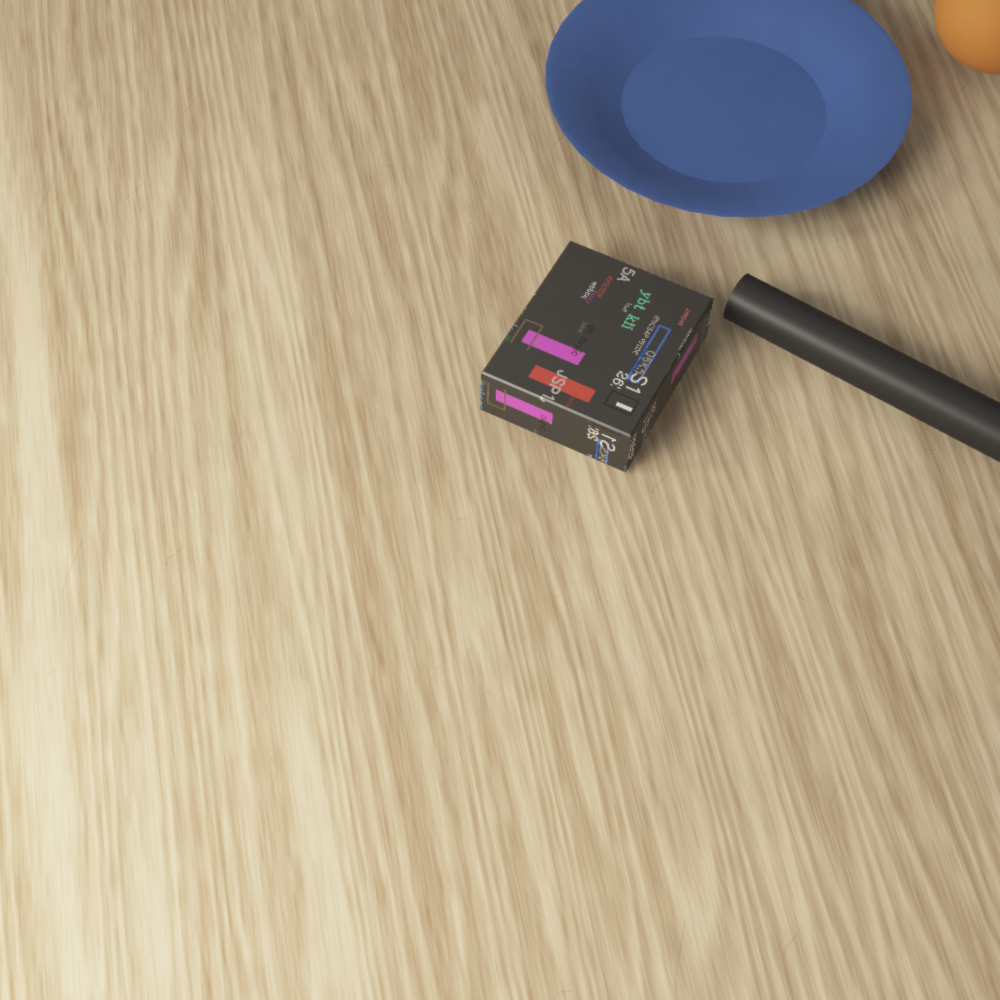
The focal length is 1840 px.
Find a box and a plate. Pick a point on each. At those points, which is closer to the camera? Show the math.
Box: pixel (596, 355), depth ≈ 85.4 cm
Plate: pixel (730, 100), depth ≈ 98.5 cm
Depths: 85.4 < 98.5
Answer: box
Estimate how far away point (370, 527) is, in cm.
83.3
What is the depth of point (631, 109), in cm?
97.9
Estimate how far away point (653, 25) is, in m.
1.008
